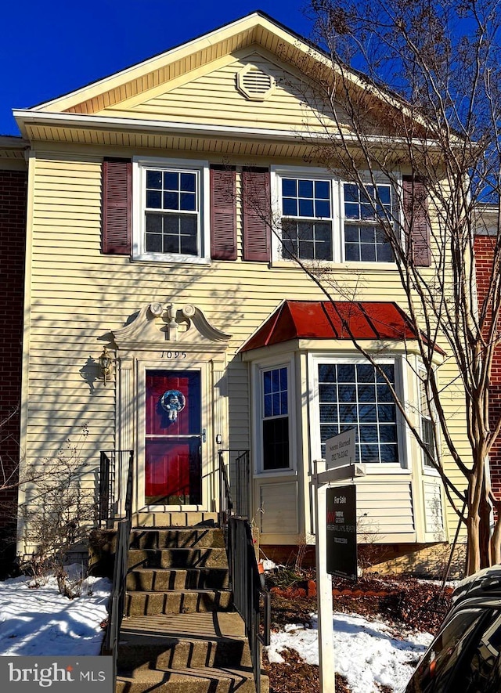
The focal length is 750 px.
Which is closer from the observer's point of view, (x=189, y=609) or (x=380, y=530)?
(x=189, y=609)

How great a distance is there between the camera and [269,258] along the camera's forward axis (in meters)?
11.5

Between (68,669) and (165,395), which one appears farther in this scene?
(165,395)

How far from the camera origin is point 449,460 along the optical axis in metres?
11.4

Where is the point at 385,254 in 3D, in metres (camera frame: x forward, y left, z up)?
(11.94, -2.14, 1.45)

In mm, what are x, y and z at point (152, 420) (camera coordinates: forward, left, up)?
(10773, 1402, -1061)

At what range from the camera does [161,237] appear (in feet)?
37.3

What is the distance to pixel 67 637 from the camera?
6980mm

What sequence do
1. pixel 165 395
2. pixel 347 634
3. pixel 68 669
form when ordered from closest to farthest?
pixel 68 669
pixel 347 634
pixel 165 395

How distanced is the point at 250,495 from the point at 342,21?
20.7 feet

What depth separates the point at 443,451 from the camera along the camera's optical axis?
11320mm

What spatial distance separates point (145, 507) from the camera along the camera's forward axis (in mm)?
10422

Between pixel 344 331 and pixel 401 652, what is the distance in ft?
15.2

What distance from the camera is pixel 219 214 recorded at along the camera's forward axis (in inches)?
453

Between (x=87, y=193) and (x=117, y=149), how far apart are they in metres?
0.84

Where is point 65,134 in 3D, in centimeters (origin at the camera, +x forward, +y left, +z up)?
(1114, 273, 313)

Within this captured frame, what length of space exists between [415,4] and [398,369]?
4869mm

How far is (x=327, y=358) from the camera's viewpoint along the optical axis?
10711mm

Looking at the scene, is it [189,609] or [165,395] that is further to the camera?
[165,395]

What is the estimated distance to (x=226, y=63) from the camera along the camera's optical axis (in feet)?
39.2

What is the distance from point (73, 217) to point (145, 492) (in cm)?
416

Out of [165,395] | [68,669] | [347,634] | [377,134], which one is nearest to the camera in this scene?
[68,669]

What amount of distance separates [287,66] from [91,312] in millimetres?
5076
